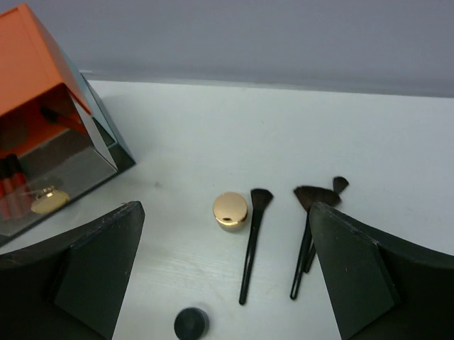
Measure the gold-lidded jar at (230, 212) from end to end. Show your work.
True size: about 6.1 cm
Edge pixels: (230, 192), (230, 230)
Size in pixels = 230 - 192 = 38 px
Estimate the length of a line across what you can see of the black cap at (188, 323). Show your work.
True size: about 4.7 cm
Edge pixels: (174, 323), (208, 323)
Size in pixels = 208 - 174 = 34 px
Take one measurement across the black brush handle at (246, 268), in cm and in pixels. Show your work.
True size: about 14.8 cm
Edge pixels: (240, 303), (258, 210)
Size in pixels = sqrt((258 - 240)^2 + (303 - 210)^2) = 95 px
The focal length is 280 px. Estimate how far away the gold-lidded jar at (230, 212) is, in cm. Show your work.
Distance = focal length * true size / size in pixels = 280 * 6.1 / 38 = 44.9 cm
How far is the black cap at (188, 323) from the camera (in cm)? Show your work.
Distance = focal length * true size / size in pixels = 280 * 4.7 / 34 = 38.7 cm
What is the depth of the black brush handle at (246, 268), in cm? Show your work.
Distance = focal length * true size / size in pixels = 280 * 14.8 / 95 = 43.6 cm
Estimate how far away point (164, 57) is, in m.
0.650
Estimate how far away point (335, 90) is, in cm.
58.3
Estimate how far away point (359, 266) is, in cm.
9.3
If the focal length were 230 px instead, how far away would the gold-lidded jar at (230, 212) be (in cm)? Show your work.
Distance = focal length * true size / size in pixels = 230 * 6.1 / 38 = 36.9 cm
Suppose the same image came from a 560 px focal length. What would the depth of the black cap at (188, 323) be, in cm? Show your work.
Distance = focal length * true size / size in pixels = 560 * 4.7 / 34 = 77.4 cm
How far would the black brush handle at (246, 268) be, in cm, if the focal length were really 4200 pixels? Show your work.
Distance = focal length * true size / size in pixels = 4200 * 14.8 / 95 = 654.3 cm
